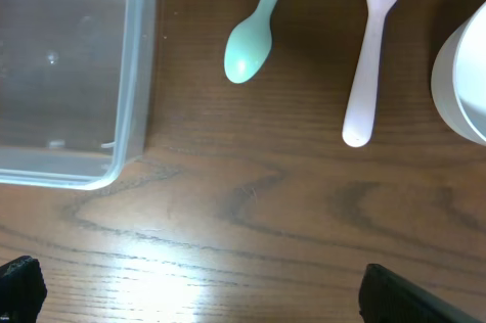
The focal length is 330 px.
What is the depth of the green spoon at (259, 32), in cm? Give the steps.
True size ≈ 2.8 cm
Opposite edges: (240, 23), (272, 39)
Size in the image = √((272 − 240)² + (39 − 23)²) = 36 px
Distance = focal length × true size ÷ size in the image = 330 × 2.8 ÷ 36 = 25.7 cm
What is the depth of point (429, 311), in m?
0.068
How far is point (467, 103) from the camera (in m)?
0.254
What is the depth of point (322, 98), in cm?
26.4
